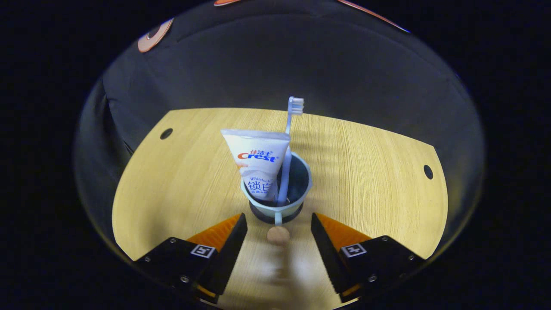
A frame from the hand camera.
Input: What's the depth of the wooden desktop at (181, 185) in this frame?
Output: 27.2 centimetres
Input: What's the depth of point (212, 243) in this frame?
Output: 8.1 centimetres
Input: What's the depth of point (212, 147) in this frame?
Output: 34.9 centimetres
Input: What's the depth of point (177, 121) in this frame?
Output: 45.0 centimetres
